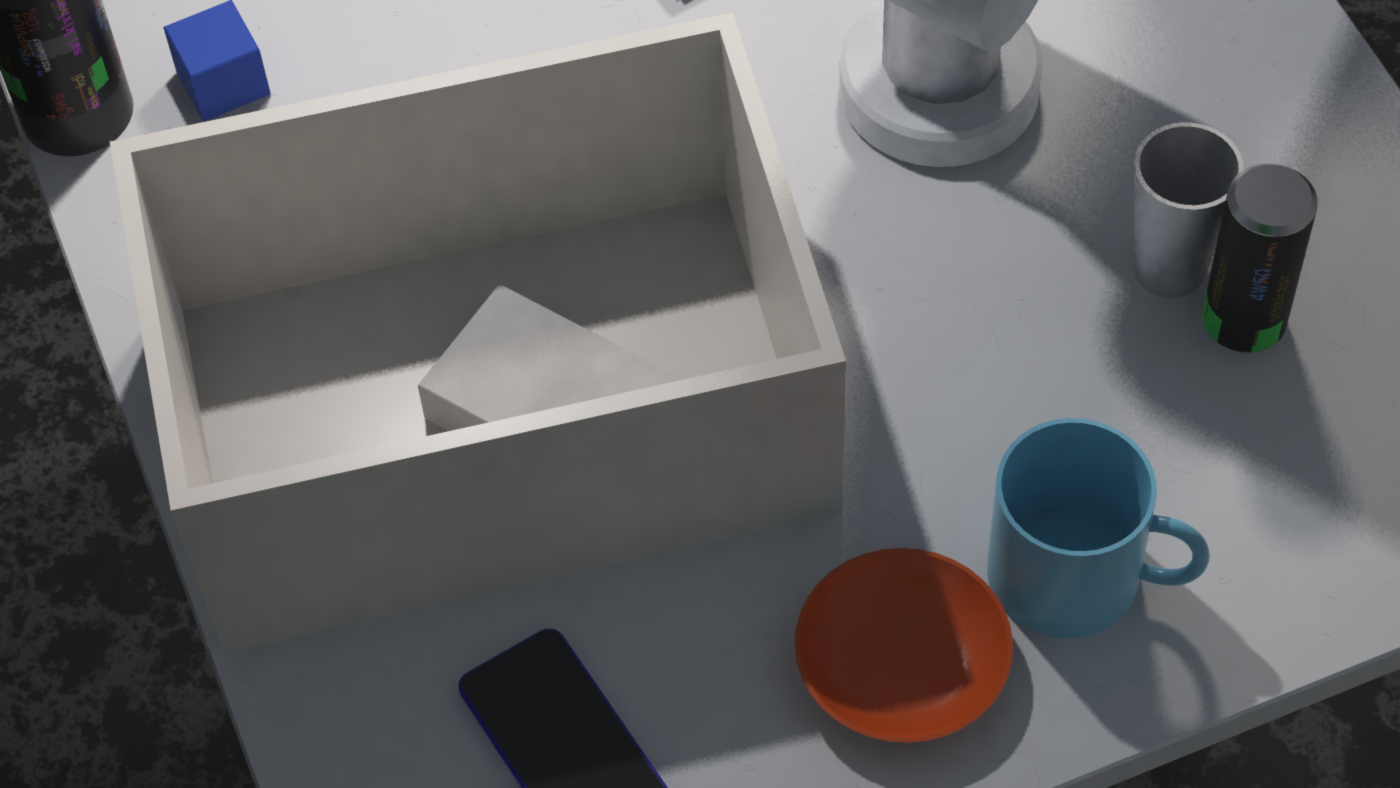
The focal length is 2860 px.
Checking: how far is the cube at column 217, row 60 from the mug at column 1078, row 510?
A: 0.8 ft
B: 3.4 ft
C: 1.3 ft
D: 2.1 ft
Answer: D: 2.1 ft
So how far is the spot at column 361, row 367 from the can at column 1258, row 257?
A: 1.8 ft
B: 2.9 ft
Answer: A: 1.8 ft
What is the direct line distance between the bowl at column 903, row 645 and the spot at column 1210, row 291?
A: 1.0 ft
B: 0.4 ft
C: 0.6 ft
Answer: A: 1.0 ft
